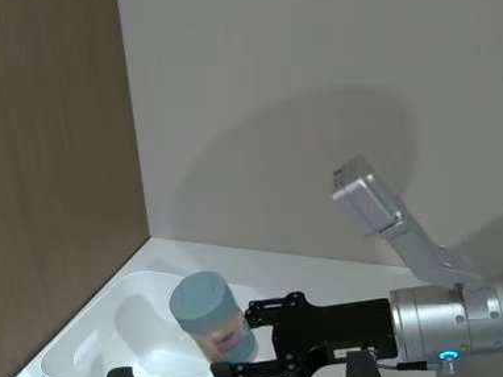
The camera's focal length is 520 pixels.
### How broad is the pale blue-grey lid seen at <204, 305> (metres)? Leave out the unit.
0.047

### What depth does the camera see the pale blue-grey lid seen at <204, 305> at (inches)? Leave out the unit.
15.9

